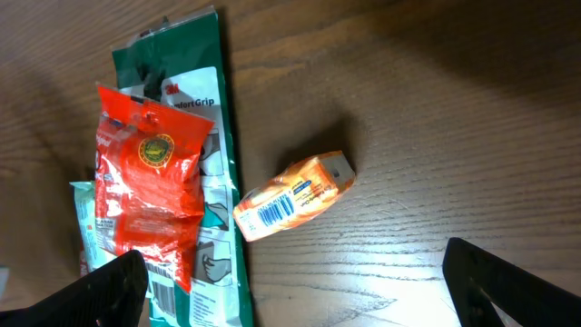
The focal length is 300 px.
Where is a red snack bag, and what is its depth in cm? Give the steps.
Pixel: (150, 134)
Endpoints: (95, 184), (202, 195)
Apparent size = √((202 − 95)² + (195 − 184)²) = 108 px
Real size ≈ 8.7 cm
Distance = focal length × real size ÷ apparent size = 300 × 8.7 ÷ 108 = 24.2 cm
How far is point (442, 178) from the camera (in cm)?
18.7
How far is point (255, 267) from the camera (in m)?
0.257
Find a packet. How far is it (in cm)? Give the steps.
Pixel: (279, 205)
Endpoints: (280, 174), (309, 220)
Apparent size = √((309 − 280)² + (220 − 174)²) = 54 px
Real size ≈ 3.2 cm
Distance = focal length × real size ÷ apparent size = 300 × 3.2 ÷ 54 = 17.8 cm
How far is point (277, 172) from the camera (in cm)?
23.5
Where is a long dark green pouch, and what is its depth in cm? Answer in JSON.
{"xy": [168, 63], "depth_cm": 25.4}
